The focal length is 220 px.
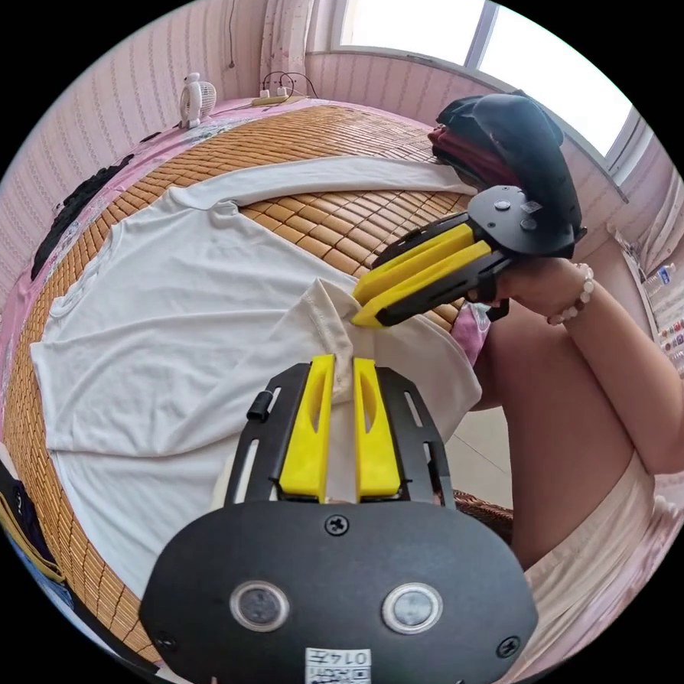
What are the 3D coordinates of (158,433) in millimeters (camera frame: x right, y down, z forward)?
(-182, 86, 155)

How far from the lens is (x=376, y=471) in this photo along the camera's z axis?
0.062 m

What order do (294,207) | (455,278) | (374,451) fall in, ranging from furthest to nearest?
1. (294,207)
2. (455,278)
3. (374,451)

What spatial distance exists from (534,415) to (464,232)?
20.7cm

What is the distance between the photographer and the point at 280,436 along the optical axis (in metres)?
0.073

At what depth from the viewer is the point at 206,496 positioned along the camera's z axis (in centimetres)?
14.2

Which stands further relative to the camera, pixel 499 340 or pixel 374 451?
pixel 499 340

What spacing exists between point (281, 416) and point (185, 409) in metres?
0.158

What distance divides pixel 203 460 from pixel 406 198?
18.34 inches

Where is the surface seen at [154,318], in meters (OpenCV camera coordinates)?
(-0.223, -0.032, 0.200)

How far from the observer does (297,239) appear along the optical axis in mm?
260

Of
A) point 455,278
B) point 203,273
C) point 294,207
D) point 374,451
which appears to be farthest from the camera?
point 294,207

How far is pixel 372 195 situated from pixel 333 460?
38.7 cm

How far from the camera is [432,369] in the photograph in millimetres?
208

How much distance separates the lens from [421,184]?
346 mm

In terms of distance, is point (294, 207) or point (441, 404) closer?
point (441, 404)

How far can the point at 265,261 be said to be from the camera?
0.236m

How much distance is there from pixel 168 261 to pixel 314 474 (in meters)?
0.337

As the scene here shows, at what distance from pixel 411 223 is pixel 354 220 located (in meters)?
0.089

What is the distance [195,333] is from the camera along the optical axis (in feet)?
0.650

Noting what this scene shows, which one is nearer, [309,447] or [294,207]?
[309,447]

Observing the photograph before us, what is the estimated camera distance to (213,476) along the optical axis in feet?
0.493

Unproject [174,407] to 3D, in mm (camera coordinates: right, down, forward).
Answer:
(-165, 61, 168)
